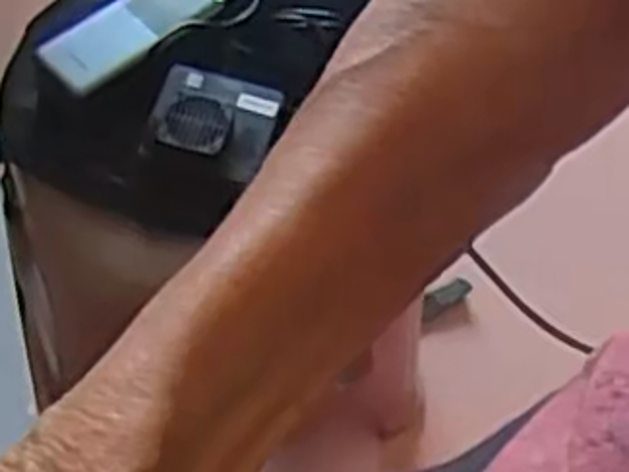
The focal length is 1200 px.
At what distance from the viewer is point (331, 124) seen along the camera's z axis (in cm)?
27.5

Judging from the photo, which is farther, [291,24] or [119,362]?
[291,24]

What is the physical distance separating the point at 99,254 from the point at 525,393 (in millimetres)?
286

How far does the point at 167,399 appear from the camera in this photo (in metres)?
0.230

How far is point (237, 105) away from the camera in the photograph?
764mm

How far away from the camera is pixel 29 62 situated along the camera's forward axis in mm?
801

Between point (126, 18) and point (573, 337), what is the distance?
359mm

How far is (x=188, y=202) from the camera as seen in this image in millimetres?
746

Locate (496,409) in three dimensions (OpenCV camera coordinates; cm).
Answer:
(11.5, 11.0, 79.6)

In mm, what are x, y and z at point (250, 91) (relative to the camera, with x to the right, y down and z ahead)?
(-41, -93, 769)

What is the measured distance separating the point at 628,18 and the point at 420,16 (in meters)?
0.054

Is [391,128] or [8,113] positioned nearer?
[391,128]

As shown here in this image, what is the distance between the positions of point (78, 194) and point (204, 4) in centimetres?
15.7

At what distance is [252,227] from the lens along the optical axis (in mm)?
256

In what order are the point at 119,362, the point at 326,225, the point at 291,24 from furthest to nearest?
the point at 291,24 → the point at 326,225 → the point at 119,362

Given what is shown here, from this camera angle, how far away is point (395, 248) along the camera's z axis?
280 mm

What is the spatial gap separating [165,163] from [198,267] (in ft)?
1.666

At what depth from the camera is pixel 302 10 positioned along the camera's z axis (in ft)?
2.597

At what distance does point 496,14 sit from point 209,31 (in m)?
0.528

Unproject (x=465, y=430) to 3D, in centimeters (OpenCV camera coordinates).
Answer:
(9.5, 12.4, 79.5)

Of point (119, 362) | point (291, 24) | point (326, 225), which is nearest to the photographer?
point (119, 362)

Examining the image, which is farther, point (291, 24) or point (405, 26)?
point (291, 24)

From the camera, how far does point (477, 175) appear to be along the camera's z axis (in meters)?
0.299
